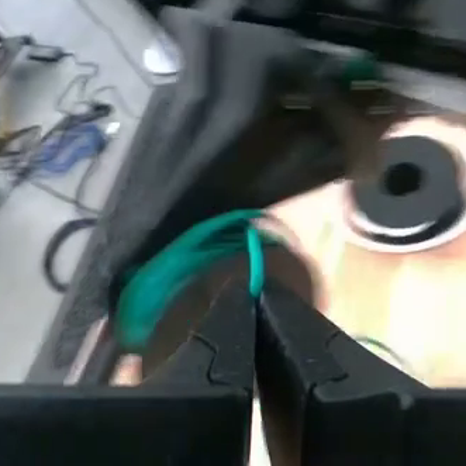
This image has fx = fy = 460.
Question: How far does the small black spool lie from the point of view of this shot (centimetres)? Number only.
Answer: 26.7

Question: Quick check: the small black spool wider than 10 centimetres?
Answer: Nope.

